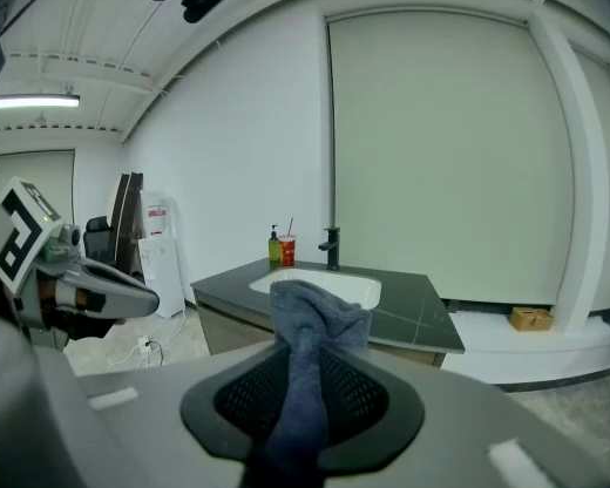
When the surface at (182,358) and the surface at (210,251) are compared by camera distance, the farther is the surface at (210,251).
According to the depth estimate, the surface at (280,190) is 990 mm from the camera.
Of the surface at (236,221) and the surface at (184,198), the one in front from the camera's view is the surface at (236,221).
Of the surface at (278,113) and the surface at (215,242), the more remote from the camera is the surface at (215,242).
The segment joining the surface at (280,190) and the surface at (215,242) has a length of 705 mm.
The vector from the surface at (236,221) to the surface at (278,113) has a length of 738 mm.
